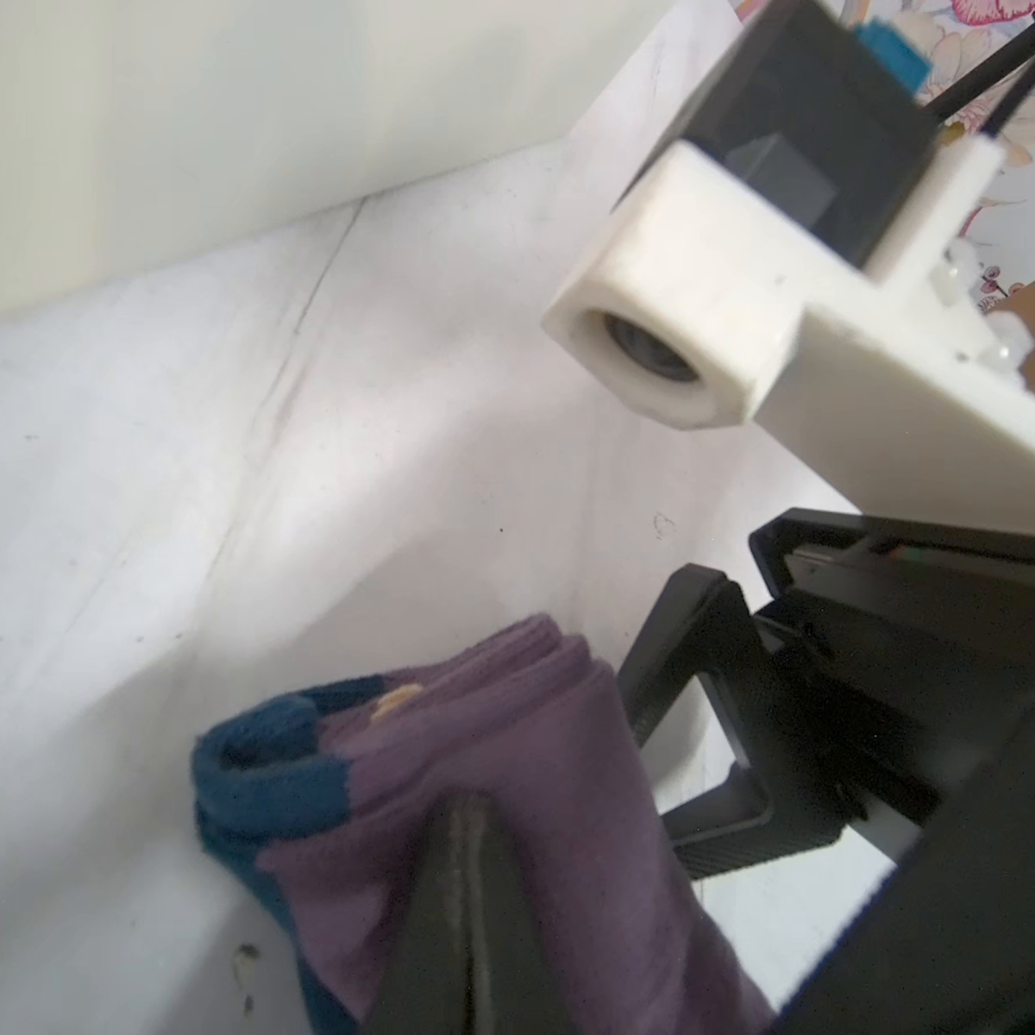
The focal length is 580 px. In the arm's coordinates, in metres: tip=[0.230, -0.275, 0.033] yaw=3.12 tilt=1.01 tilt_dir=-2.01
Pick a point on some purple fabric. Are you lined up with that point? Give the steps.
Purple fabric: pixel (542, 717)
Spot straight below the gripper: (383, 828)
Offset right in the picture ≈ 0.011 m
Offset up in the picture ≈ 0.017 m
Picture right, in the arm's axes = (cos(yaw), sin(yaw)) = (cos(3.12), sin(3.12)) = (-1.000, 0.022)
Picture up, in the arm's axes = (-sin(yaw), cos(yaw)) = (-0.022, -1.000)
Move = offset right · picture right + offset up · picture up = 0.011 · (-1.000, 0.022) + 0.017 · (-0.022, -1.000) = (-0.011, -0.017) m
New position = tip + move = (0.230, -0.275) + (-0.011, -0.017) = (0.219, -0.292) m
Length of the move = √((-0.011)² + (-0.017)²) = 0.02025 m
Lined up (within 0.02 m)? 0.02025 ≥ 0.02, so no
